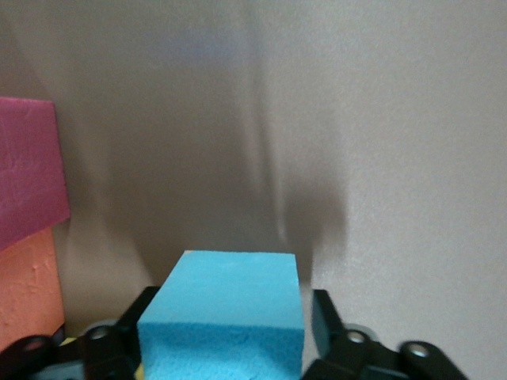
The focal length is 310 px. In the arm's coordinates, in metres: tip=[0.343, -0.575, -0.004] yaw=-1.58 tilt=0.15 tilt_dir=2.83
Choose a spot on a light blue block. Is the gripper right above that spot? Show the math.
Light blue block: pixel (223, 320)
Where the gripper would land: (237, 304)
Error right in the image ~ 0.002 m
Error up in the image ~ 0.030 m (measured parallel to the ground, though from here the point appears below the landing spot)
Image right, in the arm's axes = (cos(yaw), sin(yaw)) = (cos(-1.58), sin(-1.58)) = (-0.009, -1.000)
Image up, in the arm's axes = (-sin(yaw), cos(yaw)) = (1.000, -0.009)
Move = error right * image right + error up * image up = 0.002 * (-0.009, -1.000) + 0.030 * (1.000, -0.009) = (0.030, -0.002) m
Goal = tip + move = (0.343, -0.575) + (0.030, -0.002) = (0.373, -0.577) m
Length of the move = sqrt(0.030**2 + (-0.002)**2) = 0.030 m
Lined up (within 0.02 m)? 0.030 >= 0.02, so no
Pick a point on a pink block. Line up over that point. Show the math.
Pink block: pixel (34, 201)
Where the gripper would land: (237, 304)
Error right in the image ~ -0.087 m
Error up in the image ~ 0.065 m
Image right, in the arm's axes = (cos(yaw), sin(yaw)) = (cos(-1.58), sin(-1.58)) = (-0.009, -1.000)
Image up, in the arm's axes = (-sin(yaw), cos(yaw)) = (1.000, -0.009)
Move = error right * image right + error up * image up = -0.087 * (-0.009, -1.000) + 0.065 * (1.000, -0.009) = (0.066, 0.086) m
Goal = tip + move = (0.343, -0.575) + (0.066, 0.086) = (0.409, -0.489) m
Length of the move = sqrt(0.066**2 + 0.086**2) = 0.108 m
Lined up to begin with (within 0.02 m)? 0.108 >= 0.02, so no
